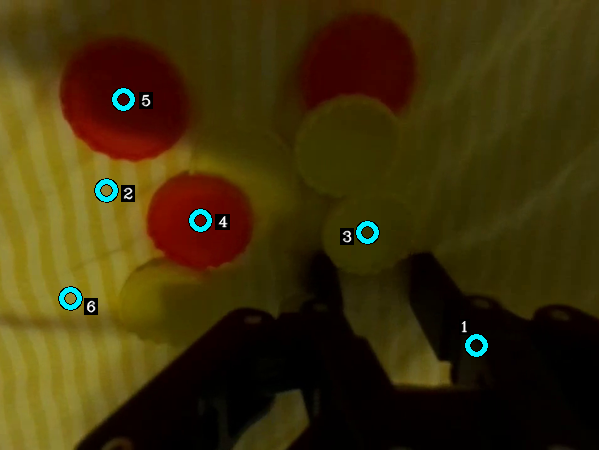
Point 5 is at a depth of 4.6in.
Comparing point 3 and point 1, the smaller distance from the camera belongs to point 1.
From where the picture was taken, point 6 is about 5.6in away.
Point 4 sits 5.2in from the camera.
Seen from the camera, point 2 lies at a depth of 5.1in.
